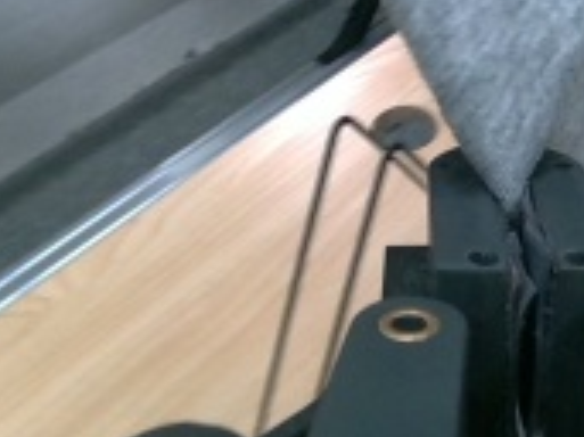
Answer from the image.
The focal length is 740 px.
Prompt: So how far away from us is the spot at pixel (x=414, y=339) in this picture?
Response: 6.9 centimetres

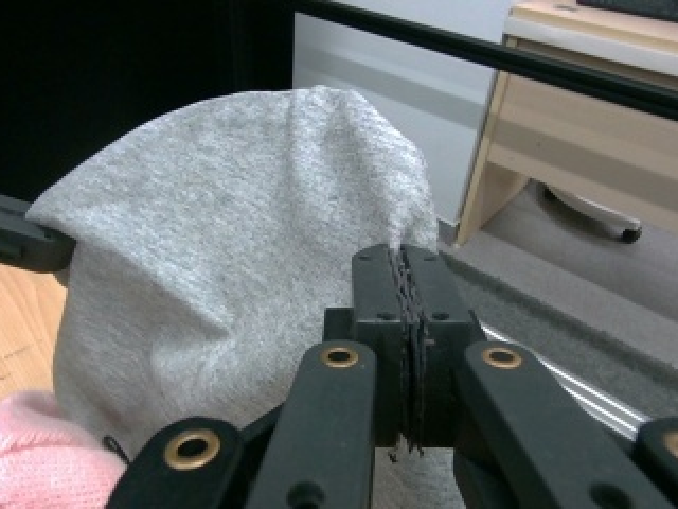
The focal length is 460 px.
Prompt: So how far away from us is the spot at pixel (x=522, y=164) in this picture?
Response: 129.8 centimetres

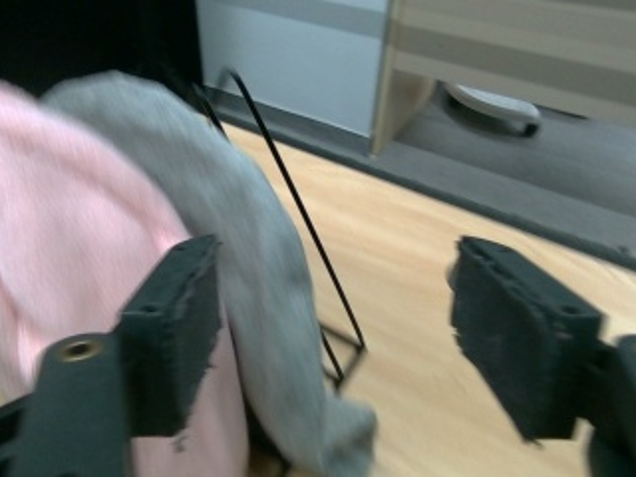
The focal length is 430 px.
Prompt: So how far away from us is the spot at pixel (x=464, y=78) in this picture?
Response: 127.7 centimetres

